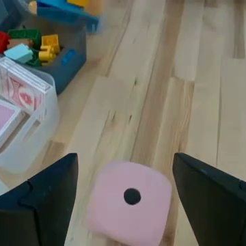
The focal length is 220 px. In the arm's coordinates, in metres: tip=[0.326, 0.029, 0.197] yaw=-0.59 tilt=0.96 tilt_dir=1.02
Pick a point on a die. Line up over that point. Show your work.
Die: pixel (127, 204)
Where the gripper would land: (128, 218)
Error right in the image ≈ 0.000 m
Error up in the image ≈ 0.013 m
Image right, in the arm's axes = (cos(yaw), sin(yaw)) = (cos(-0.59), sin(-0.59)) = (0.831, -0.556)
Image up, in the arm's axes = (-sin(yaw), cos(yaw)) = (0.556, 0.831)
Move = error right × image right + error up × image up = 0.000 × (0.831, -0.556) + 0.013 × (0.556, 0.831) = (0.007, 0.011) m
Goal = tip + move = (0.326, 0.029) + (0.007, 0.011) = (0.333, 0.040) m
Distance to move = √(0.007² + 0.011²) = 0.013 m
Lined up before moving (within 0.02 m)? 0.013 < 0.02, so yes
